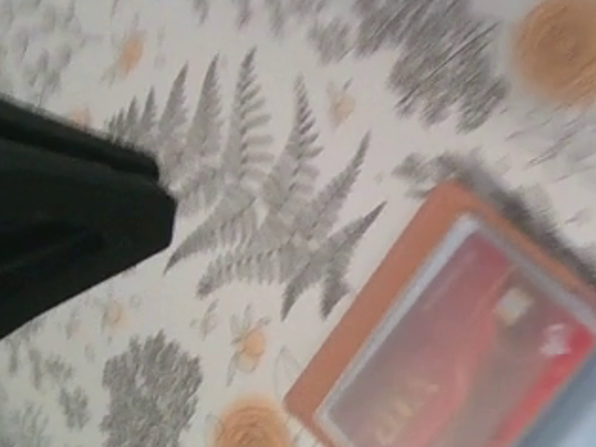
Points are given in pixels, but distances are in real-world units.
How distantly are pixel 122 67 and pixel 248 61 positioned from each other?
0.252ft

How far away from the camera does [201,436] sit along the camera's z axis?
0.34 m

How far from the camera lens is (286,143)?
13.16 inches

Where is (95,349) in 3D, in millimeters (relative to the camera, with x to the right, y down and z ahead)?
(-90, 57, 384)

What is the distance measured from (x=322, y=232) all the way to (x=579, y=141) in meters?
0.11

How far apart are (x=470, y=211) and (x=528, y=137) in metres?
0.03

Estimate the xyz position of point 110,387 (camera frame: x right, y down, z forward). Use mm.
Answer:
(-81, 73, 376)

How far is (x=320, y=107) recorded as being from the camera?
326 millimetres

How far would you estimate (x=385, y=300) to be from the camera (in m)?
0.28

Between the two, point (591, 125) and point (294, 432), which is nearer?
point (591, 125)

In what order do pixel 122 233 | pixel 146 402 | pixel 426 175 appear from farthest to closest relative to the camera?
pixel 146 402 > pixel 426 175 > pixel 122 233

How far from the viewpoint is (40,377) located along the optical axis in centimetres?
40.4

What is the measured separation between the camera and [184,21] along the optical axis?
0.38 metres

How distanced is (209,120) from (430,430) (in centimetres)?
16.8

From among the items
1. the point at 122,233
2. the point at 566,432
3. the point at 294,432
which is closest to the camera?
the point at 122,233

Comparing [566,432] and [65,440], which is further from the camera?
[65,440]

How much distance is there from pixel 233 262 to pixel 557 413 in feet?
0.49

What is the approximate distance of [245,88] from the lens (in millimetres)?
350

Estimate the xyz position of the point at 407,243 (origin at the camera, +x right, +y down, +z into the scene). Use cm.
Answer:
(3.9, 0.7, 28.2)

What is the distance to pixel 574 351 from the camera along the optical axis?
0.806 ft

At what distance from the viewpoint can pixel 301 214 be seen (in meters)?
0.33

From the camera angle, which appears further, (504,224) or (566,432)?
(504,224)

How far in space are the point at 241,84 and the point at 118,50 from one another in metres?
0.08
